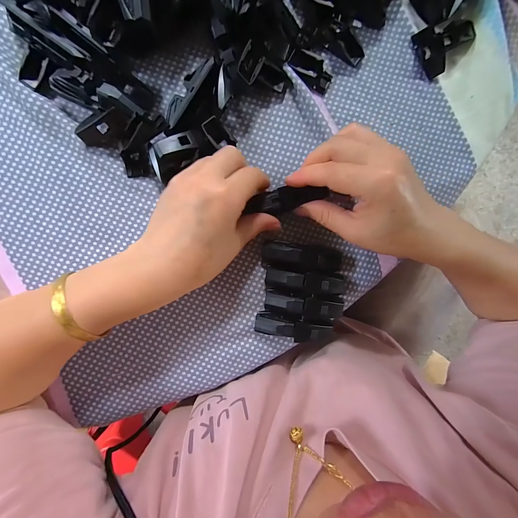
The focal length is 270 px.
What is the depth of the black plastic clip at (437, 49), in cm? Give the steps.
Endpoints: (417, 60), (474, 28)
Physical size ~ 5.9 cm
Size in pixels = sqrt((474 - 417)**2 + (60 - 28)**2) = 65 px
Depth = focal length * physical size / size in pixels = 270 * 5.9 / 65 = 24.5 cm
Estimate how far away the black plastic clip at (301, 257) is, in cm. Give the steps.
Endpoints: (261, 254), (342, 262)
Physical size ~ 7.4 cm
Size in pixels = sqrt((342 - 261)**2 + (262 - 254)**2) = 81 px
Depth = focal length * physical size / size in pixels = 270 * 7.4 / 81 = 24.7 cm
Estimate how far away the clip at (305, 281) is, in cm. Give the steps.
Endpoints: (265, 279), (346, 287)
Physical size ~ 7.4 cm
Size in pixels = sqrt((346 - 265)**2 + (287 - 279)**2) = 81 px
Depth = focal length * physical size / size in pixels = 270 * 7.4 / 81 = 24.7 cm
